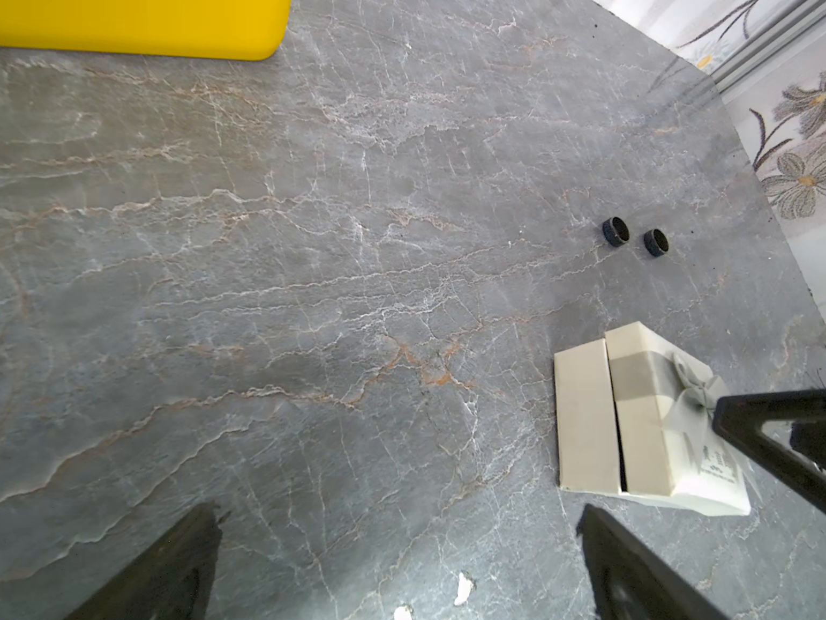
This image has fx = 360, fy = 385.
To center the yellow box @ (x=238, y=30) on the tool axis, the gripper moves 7.2cm left and 12.3cm up.
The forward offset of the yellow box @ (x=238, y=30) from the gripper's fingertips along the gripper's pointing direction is 13.6cm.
